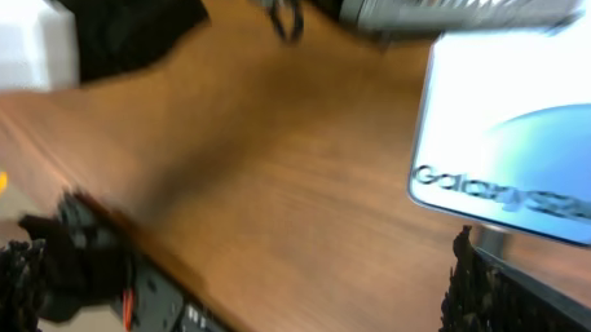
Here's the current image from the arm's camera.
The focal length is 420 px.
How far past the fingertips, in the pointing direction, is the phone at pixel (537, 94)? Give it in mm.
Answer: 85 millimetres
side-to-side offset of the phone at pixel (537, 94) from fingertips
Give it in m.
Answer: 0.116 metres to the right
